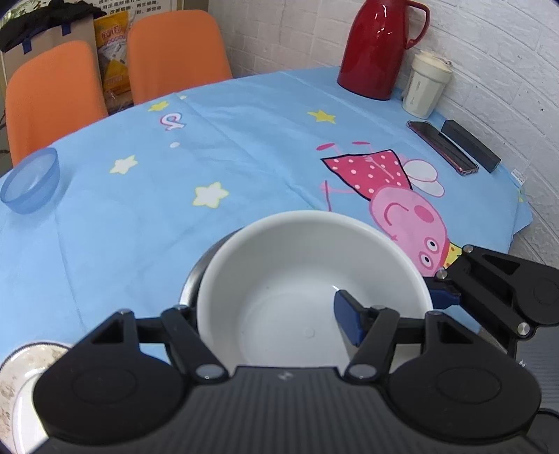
Checking the spot at pixel column 337, row 290 against the white cup near column 424, row 87, the one with less depth is the spot at pixel column 337, row 290.
As far as I can tell, the black case near column 470, row 145 is 42cm from the camera.
When the white bowl near column 297, row 279 and the phone near column 442, row 146 are compared by camera distance, the farther is the phone.
The distance of the spot at pixel column 144, row 114 from the white cup near column 424, row 87 is about 55cm.
The red thermos near column 375, row 49 sits 43cm from the camera.
